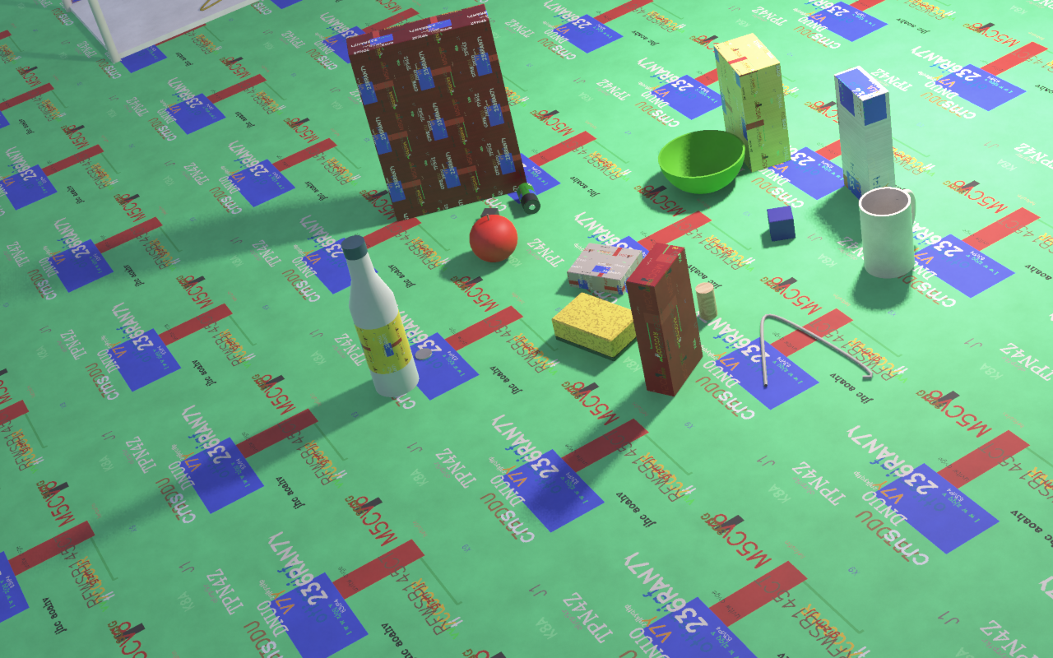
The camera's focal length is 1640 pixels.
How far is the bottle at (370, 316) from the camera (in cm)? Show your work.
True size ≈ 5.9 cm
Edge pixels: (353, 322), (397, 308)
Size in the image = √((397 - 353)² + (322 - 308)²) = 46 px
Distance = focal length × true size / size in the image = 1640 × 5.9 / 46 = 210.3 cm
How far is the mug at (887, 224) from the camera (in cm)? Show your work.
True size ≈ 11.9 cm
Edge pixels: (887, 187), (887, 278)
Size in the image = 278 - 187 = 91 px
Distance = focal length × true size / size in the image = 1640 × 11.9 / 91 = 214.5 cm
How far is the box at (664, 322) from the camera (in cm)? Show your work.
True size ≈ 19.0 cm
Edge pixels: (652, 248), (676, 393)
Size in the image = √((676 - 652)² + (393 - 248)²) = 147 px
Distance = focal length × true size / size in the image = 1640 × 19.0 / 147 = 212.0 cm
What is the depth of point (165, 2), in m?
3.288
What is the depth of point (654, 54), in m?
2.755
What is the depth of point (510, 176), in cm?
248.6
